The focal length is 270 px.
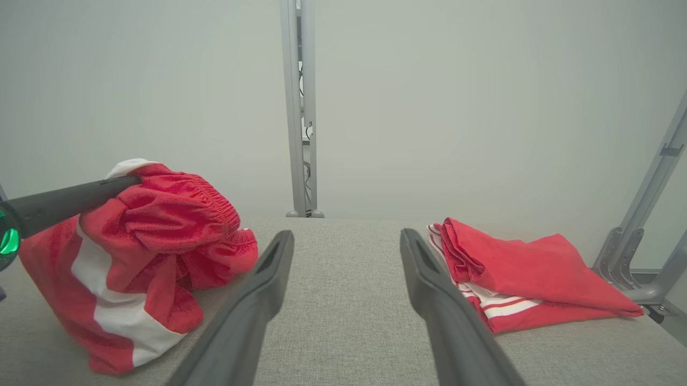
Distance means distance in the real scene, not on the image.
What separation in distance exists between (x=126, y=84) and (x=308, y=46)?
483 mm

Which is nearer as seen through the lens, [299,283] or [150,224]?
[150,224]

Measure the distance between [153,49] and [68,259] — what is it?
0.694 m

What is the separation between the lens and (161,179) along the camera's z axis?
0.205 meters

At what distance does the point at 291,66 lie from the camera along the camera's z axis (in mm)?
649

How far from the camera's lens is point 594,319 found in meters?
0.274

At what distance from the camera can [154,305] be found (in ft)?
0.653

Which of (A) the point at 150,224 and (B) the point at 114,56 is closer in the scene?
(A) the point at 150,224

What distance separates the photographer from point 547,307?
0.272 metres

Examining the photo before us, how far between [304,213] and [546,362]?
26.88 inches

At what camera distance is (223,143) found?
0.730m

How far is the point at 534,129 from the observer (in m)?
0.681

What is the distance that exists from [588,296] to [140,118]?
3.218 feet

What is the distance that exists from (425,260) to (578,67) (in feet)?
2.763

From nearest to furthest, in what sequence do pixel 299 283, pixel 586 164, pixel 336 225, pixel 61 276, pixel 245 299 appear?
pixel 245 299, pixel 61 276, pixel 299 283, pixel 336 225, pixel 586 164

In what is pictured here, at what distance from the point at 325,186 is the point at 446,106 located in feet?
1.271

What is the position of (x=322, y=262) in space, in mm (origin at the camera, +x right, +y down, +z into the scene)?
(-26, 63, 345)

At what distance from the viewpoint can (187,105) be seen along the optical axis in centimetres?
69.0

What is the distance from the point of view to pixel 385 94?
2.193 feet

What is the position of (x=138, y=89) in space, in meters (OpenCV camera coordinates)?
(-0.528, -0.324, 0.674)

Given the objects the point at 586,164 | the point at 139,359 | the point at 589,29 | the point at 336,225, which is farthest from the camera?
the point at 586,164

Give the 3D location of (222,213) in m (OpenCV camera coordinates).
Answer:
(-0.094, 0.000, 0.209)

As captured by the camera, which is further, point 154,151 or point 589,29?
point 154,151
